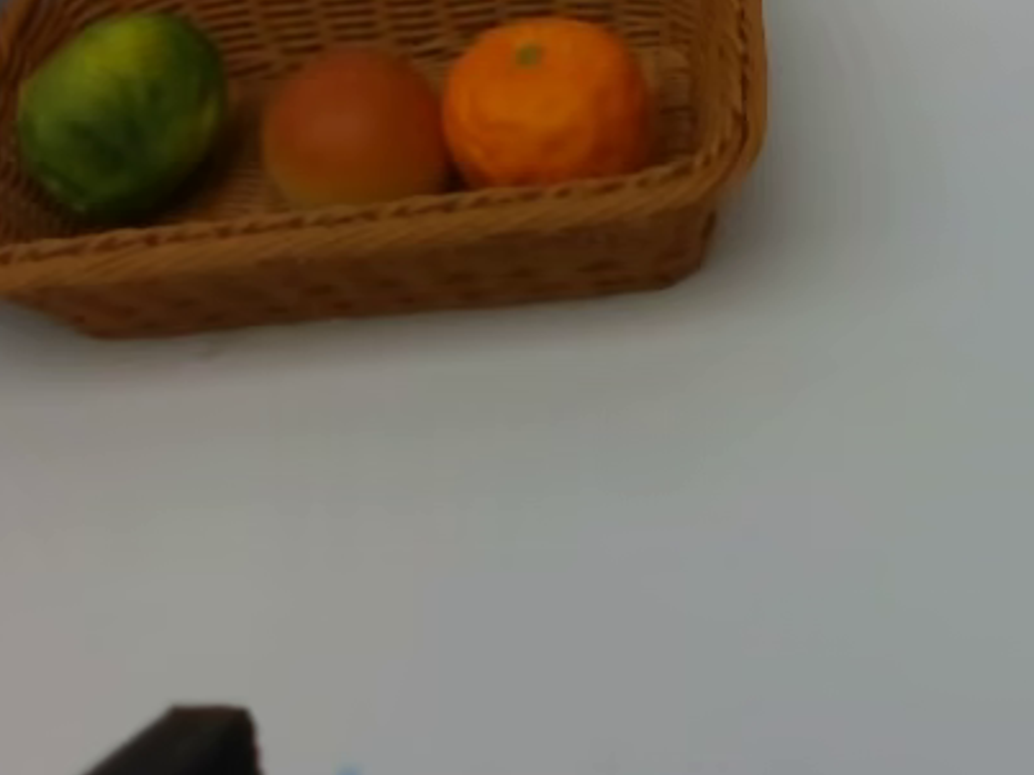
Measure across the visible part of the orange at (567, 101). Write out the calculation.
Physical size ≈ 7.4 cm
Edge pixels: (445, 101), (650, 101)
Size in the image = 650 − 445 = 205 px
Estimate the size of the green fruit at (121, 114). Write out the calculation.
Physical size ≈ 8.4 cm
Edge pixels: (46, 190), (202, 34)
Size in the image = √((202 − 46)² + (190 − 34)²) = 221 px
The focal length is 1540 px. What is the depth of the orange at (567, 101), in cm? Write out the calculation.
Depth = focal length × physical size / size in the image = 1540 × 7.4 / 205 = 55.6 cm
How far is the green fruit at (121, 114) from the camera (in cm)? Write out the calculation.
Depth = focal length × physical size / size in the image = 1540 × 8.4 / 221 = 58.5 cm
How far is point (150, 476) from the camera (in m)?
0.528
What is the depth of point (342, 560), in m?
0.493
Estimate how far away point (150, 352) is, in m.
0.571
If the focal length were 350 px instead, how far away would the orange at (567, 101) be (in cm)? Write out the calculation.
Depth = focal length × physical size / size in the image = 350 × 7.4 / 205 = 12.6 cm
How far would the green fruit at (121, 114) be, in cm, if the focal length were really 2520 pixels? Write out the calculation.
Depth = focal length × physical size / size in the image = 2520 × 8.4 / 221 = 95.8 cm
